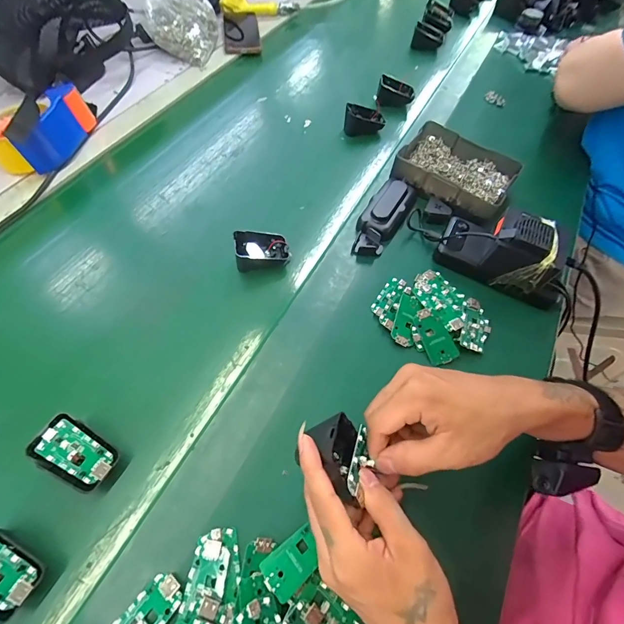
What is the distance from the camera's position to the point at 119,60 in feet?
2.30

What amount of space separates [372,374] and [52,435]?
313 mm

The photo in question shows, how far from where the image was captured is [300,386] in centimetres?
37.8

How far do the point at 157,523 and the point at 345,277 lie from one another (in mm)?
319

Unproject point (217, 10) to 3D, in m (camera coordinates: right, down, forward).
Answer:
(-0.215, -0.687, 0.781)

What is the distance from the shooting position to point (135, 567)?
0.29 metres

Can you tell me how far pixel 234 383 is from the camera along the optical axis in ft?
1.26

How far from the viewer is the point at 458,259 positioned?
45.0cm

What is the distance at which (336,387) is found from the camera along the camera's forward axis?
0.38 meters

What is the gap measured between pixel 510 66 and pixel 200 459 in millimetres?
960

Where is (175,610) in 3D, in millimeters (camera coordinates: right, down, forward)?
(-105, 229, 275)

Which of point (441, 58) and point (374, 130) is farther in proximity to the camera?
point (441, 58)

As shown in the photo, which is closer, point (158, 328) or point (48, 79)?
point (158, 328)

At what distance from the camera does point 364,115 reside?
0.59 m

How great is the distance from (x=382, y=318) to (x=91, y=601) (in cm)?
36.4

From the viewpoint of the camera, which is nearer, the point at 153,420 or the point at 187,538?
the point at 187,538

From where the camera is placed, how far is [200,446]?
337mm

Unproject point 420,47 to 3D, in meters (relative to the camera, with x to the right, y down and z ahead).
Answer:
(0.238, -0.582, 0.768)

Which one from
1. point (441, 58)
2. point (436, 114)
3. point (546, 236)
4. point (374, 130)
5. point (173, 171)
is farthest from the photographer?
point (441, 58)

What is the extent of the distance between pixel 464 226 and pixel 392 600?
0.41m

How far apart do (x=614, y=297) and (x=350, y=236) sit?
51.9cm

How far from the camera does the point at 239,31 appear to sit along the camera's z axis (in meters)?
0.85

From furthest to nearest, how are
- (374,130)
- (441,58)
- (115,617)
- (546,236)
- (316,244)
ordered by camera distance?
(441,58)
(374,130)
(316,244)
(546,236)
(115,617)
